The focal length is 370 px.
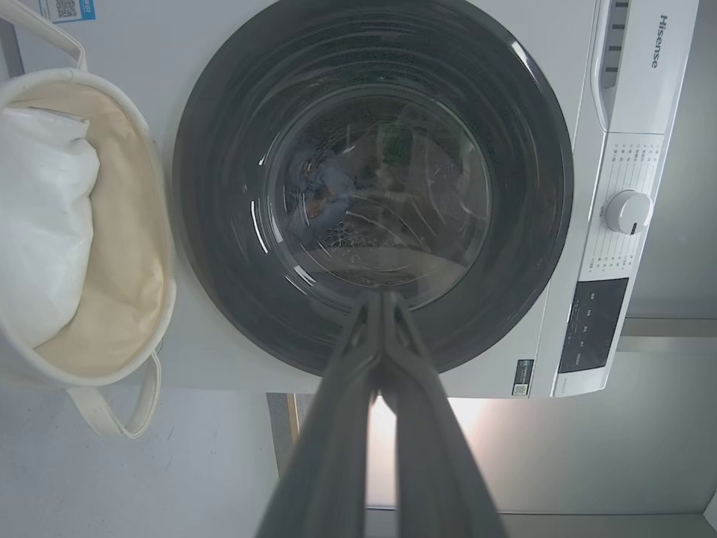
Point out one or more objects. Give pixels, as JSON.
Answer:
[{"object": "door", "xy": [510, 247]}, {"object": "white knob", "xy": [627, 212]}]

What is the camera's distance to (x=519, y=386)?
49.6cm

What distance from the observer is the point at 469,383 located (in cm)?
50.2

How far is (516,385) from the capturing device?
1.626ft

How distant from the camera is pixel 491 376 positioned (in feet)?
1.619

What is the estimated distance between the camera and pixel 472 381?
501 mm
